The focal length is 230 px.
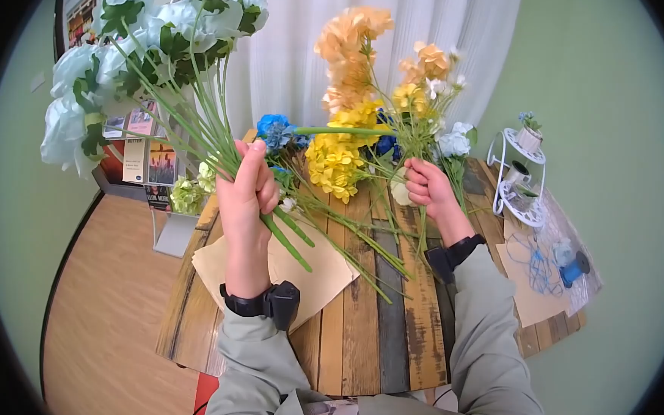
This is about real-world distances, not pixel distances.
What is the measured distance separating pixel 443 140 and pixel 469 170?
0.836 ft

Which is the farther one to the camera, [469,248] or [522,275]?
[522,275]

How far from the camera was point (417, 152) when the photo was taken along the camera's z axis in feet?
1.345

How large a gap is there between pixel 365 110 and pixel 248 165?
34.5cm

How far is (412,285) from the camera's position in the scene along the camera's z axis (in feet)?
1.589

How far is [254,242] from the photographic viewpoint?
240 mm

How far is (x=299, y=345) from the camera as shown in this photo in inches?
14.94

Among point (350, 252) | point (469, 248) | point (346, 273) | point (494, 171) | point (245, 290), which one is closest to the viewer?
point (245, 290)

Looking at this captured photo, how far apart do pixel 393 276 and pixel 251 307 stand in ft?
1.106

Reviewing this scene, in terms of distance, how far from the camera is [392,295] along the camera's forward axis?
466 millimetres

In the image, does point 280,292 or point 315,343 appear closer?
point 280,292

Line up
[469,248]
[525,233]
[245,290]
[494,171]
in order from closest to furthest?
[245,290], [469,248], [525,233], [494,171]

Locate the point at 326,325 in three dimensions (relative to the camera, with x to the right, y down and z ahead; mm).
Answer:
(-12, 228, 414)

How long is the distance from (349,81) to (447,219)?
364 mm

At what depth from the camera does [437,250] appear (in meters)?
0.377

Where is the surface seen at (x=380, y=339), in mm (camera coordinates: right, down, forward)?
(93, 259, 400)

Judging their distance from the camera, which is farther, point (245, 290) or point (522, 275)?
point (522, 275)

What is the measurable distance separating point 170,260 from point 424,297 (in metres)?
1.640

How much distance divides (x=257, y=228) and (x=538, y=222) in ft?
2.860

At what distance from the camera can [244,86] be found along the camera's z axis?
2.561 ft

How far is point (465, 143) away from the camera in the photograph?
26.72 inches

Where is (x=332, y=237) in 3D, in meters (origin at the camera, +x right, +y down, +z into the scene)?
(0.000, 0.072, 0.559)

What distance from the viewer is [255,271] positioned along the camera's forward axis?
0.813 ft
